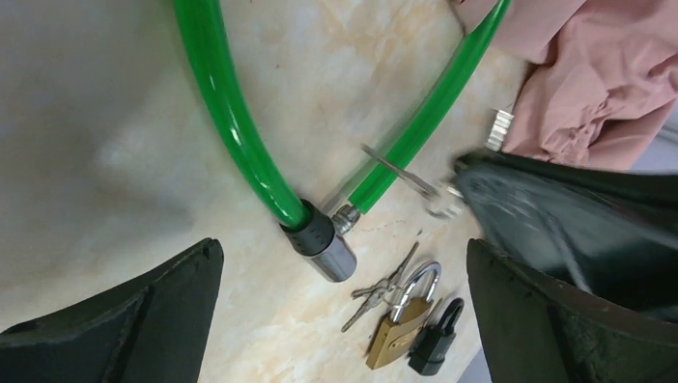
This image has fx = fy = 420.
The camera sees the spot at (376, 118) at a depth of 0.204 m.
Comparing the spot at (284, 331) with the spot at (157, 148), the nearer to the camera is the spot at (157, 148).
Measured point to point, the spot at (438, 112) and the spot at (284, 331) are 0.152 m apart.
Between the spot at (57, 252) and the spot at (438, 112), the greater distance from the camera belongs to the spot at (438, 112).
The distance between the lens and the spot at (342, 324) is 0.294 m.
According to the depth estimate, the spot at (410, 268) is 0.338 m from the camera.
